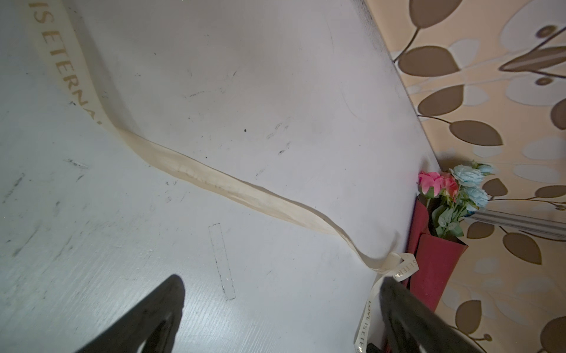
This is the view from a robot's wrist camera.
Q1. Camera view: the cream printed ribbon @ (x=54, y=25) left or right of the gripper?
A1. Left.

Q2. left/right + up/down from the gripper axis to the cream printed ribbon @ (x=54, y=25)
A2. Left 156mm / up 114mm.

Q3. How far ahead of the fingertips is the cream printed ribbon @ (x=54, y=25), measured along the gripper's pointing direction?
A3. 106mm.

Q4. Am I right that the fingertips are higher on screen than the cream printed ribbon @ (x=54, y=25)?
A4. No.

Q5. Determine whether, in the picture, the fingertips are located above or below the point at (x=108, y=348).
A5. Above.

